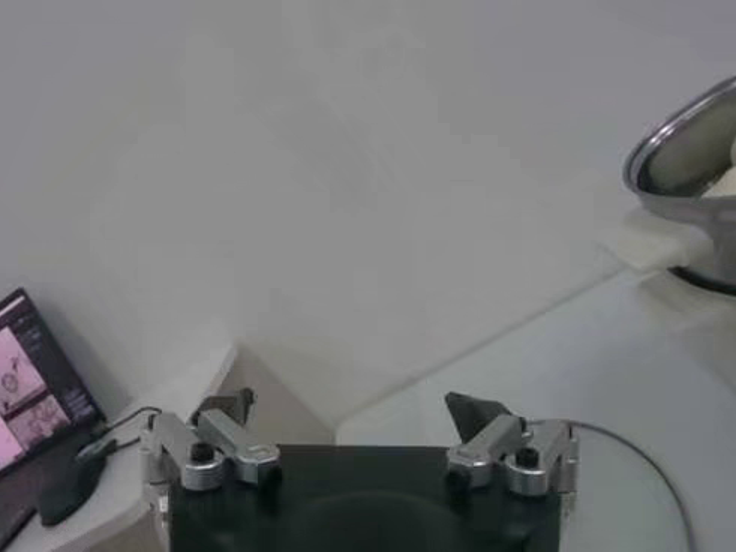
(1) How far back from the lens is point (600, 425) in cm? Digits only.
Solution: 50.8
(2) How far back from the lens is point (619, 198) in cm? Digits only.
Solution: 69.0
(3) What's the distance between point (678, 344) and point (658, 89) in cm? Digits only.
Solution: 32.3
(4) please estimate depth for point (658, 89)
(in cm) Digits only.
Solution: 64.2
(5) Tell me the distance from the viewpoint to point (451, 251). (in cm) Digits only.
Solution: 71.2
